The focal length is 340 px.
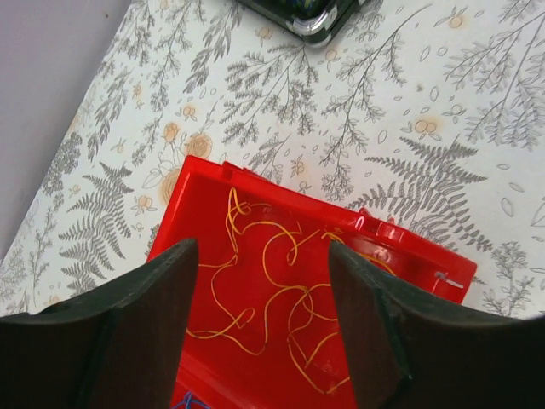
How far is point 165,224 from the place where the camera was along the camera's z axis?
215 mm

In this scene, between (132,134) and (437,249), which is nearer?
(437,249)

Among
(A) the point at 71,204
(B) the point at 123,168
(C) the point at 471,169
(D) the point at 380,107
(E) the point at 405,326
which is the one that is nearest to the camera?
(E) the point at 405,326

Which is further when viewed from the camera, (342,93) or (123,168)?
(123,168)

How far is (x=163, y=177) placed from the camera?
320mm

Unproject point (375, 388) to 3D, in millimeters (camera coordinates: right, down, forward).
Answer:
(28, 47, 86)

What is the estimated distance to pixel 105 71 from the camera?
373 millimetres

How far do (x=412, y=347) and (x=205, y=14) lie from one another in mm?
351

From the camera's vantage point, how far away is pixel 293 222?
10.22 inches

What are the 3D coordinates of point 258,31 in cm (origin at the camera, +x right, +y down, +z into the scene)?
(-0.7, -15.9, 29.9)

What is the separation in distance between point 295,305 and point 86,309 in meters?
0.20

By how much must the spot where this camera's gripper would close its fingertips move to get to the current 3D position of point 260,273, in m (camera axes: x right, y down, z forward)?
(-0.003, 0.034, 0.115)

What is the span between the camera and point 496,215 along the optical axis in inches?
8.30

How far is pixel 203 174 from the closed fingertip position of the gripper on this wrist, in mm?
80

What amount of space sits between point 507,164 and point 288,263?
16.1 cm

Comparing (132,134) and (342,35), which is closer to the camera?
(342,35)

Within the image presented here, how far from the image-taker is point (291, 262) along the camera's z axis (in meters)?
0.26

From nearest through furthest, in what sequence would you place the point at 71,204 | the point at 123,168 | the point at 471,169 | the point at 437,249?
the point at 437,249, the point at 471,169, the point at 123,168, the point at 71,204

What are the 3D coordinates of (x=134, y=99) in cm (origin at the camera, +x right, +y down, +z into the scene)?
(-13.8, -11.4, 34.9)

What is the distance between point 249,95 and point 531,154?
0.693 ft

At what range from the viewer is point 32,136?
0.37m

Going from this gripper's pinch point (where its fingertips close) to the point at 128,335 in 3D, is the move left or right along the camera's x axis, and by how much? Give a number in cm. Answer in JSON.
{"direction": "left", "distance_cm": 3.0}

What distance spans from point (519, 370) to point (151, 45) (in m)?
0.39

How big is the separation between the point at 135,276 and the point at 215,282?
18.6 centimetres

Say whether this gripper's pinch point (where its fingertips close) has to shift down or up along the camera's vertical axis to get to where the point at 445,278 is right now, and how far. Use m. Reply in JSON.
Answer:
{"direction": "down", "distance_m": 0.020}

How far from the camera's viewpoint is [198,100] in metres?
0.32

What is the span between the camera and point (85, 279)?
13.54 inches
